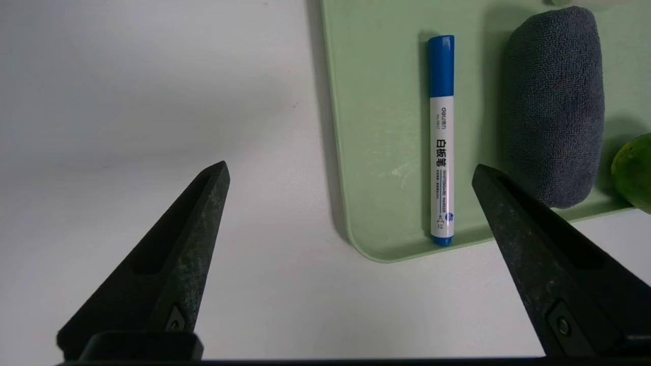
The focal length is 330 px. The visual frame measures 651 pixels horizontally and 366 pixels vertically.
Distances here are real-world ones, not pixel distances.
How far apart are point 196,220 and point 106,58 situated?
0.154 meters

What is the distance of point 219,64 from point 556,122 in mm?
212

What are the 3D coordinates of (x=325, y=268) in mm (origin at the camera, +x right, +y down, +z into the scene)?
(0, 61, 241)

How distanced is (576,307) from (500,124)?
200mm

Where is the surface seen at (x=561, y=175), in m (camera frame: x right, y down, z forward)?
(0.149, -0.006, 0.204)

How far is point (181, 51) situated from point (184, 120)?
1.59 inches

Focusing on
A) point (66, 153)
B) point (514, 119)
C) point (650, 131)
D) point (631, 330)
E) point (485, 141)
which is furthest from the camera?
point (650, 131)

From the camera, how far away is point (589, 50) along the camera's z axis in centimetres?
19.5

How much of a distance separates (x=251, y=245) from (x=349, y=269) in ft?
0.245

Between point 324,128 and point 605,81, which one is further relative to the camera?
point 605,81

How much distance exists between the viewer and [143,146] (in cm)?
19.9

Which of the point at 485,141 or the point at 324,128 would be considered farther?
the point at 485,141

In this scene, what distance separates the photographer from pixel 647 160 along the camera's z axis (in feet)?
0.767

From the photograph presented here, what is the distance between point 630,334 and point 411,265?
197mm

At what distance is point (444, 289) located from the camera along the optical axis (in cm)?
26.7

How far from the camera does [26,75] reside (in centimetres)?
18.0

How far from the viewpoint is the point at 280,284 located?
236 millimetres

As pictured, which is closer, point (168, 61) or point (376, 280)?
point (168, 61)

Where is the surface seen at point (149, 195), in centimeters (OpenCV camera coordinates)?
(-11.0, 0.7, 20.5)

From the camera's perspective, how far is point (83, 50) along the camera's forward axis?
18.3 centimetres

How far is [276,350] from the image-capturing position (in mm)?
246

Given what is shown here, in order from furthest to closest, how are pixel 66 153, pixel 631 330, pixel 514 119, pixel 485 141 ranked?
pixel 485 141 → pixel 514 119 → pixel 66 153 → pixel 631 330

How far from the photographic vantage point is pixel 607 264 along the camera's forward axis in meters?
0.076
